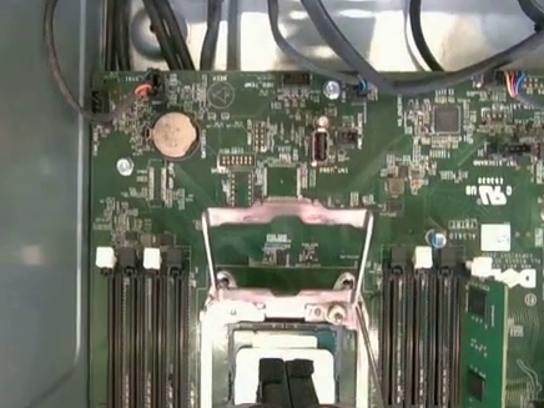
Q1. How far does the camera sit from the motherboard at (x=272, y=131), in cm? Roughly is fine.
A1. about 22 centimeters

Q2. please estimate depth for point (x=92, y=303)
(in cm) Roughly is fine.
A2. about 23 centimeters

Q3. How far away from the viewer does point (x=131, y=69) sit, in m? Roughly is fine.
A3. about 0.24 meters

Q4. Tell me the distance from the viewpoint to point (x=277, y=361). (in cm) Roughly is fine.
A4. about 15 centimeters

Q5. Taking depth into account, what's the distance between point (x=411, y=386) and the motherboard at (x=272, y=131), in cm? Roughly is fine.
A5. about 13 centimeters

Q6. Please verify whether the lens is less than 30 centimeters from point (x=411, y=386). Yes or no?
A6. yes

